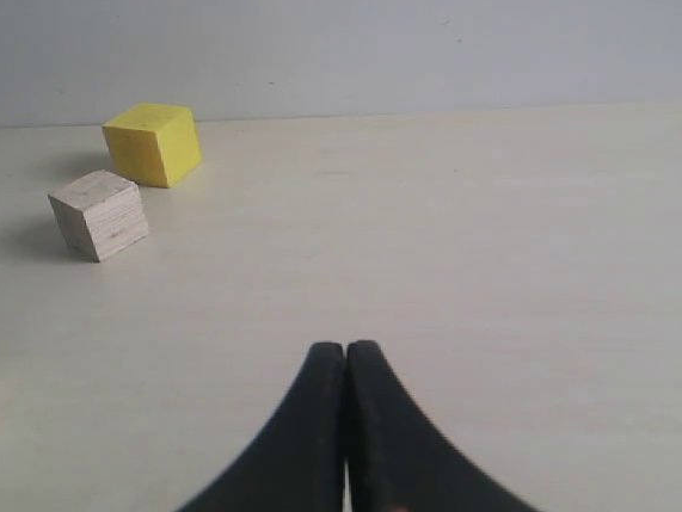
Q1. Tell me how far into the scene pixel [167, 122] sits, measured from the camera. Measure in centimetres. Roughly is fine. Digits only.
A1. 55

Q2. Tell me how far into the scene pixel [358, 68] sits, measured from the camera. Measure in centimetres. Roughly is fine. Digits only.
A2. 65

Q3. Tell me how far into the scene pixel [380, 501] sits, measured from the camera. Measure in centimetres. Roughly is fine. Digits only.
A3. 7

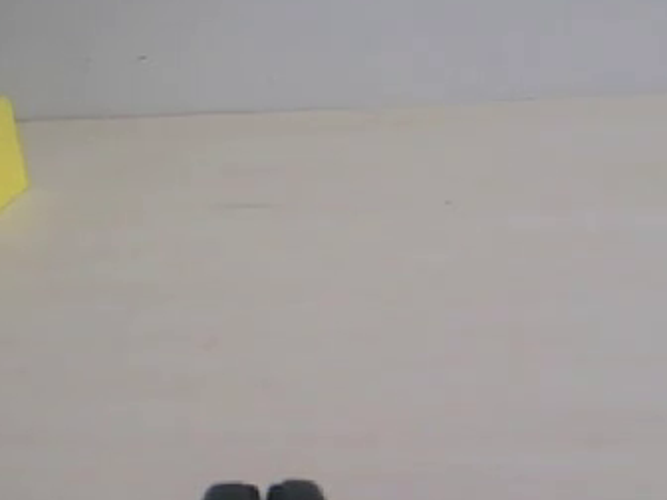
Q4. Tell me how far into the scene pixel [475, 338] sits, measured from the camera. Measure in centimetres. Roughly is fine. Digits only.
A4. 46

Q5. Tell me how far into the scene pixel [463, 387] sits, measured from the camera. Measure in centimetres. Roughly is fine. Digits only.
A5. 43

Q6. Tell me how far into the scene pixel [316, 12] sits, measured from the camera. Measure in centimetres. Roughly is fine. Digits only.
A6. 66

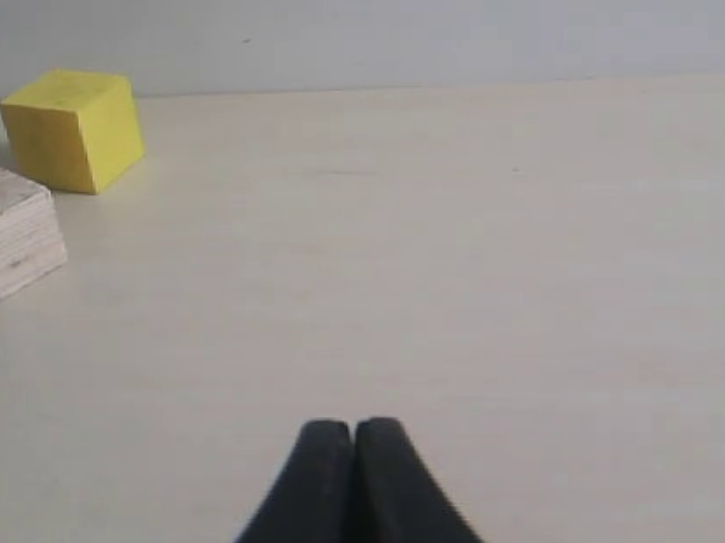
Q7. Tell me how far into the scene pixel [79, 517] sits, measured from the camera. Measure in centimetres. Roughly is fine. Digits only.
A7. 35

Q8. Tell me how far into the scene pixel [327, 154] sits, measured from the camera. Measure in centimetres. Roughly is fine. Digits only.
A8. 60

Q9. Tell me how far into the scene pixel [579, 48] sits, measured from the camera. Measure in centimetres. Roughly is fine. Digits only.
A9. 66

